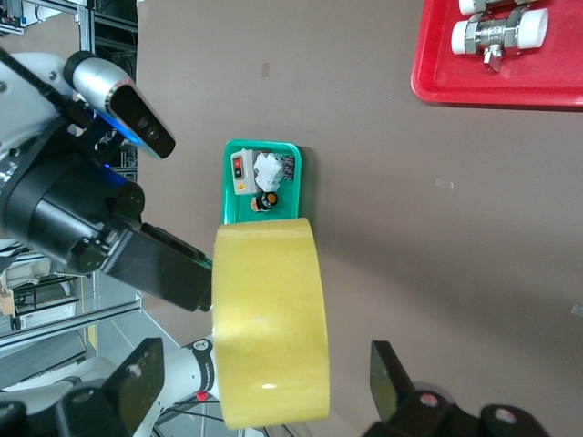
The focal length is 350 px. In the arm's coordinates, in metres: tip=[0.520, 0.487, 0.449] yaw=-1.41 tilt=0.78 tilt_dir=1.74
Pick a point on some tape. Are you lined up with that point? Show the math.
Tape: pixel (269, 319)
Going straight down, the gripper lands at: (270, 348)
Error right in the picture ~ 0.010 m
Error up in the picture ~ 0.021 m
Picture right, in the arm's axes = (cos(yaw), sin(yaw)) = (cos(-1.41), sin(-1.41)) = (0.160, -0.987)
Picture up, in the arm's axes = (-sin(yaw), cos(yaw)) = (0.987, 0.160)
Move = error right * picture right + error up * picture up = 0.010 * (0.160, -0.987) + 0.021 * (0.987, 0.160) = (0.022, -0.007) m
Goal = tip + move = (0.520, 0.487) + (0.022, -0.007) = (0.542, 0.480) m
Distance to move = sqrt(0.022**2 + (-0.007)**2) = 0.023 m
Lined up (within 0.02 m)? 0.023 >= 0.02, so no
